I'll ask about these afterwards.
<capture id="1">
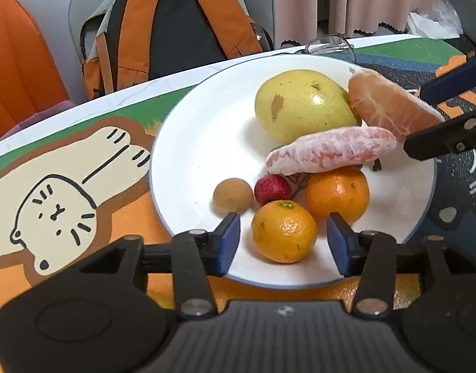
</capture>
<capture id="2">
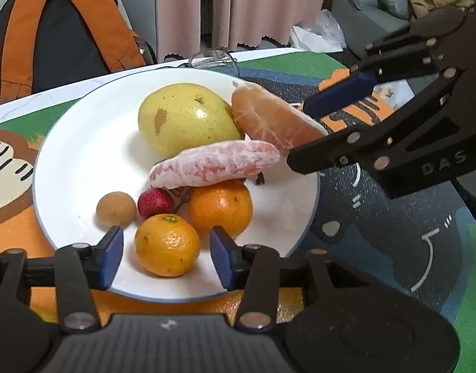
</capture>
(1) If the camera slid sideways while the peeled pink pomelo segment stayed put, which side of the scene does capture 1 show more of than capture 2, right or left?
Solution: Left.
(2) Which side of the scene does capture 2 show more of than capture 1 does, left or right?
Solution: Right.
